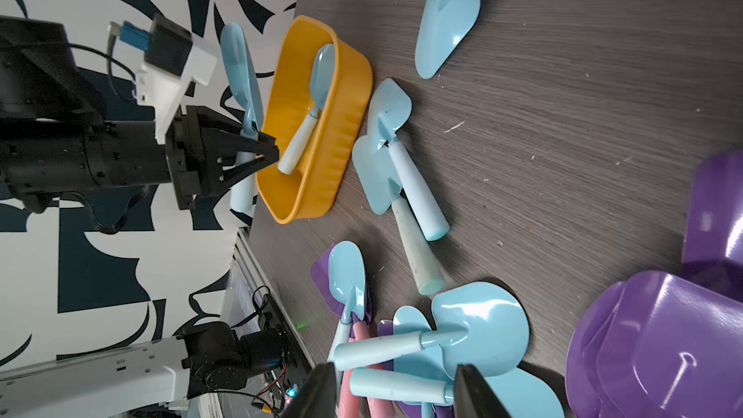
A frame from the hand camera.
the pink handle at 381,408 or the pale shovel handle at 296,147 nearest fingertips: the pink handle
gripper advance to level with the blue shovel at 452,7: 247 mm
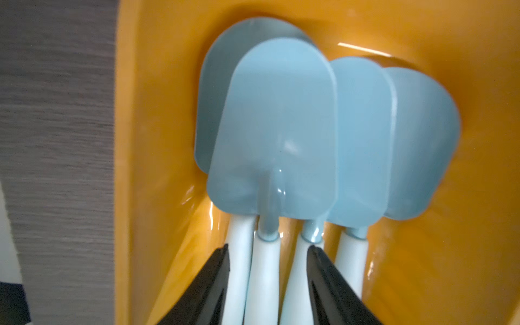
gripper advance to level with the light blue shovel at 273,176: 14 mm
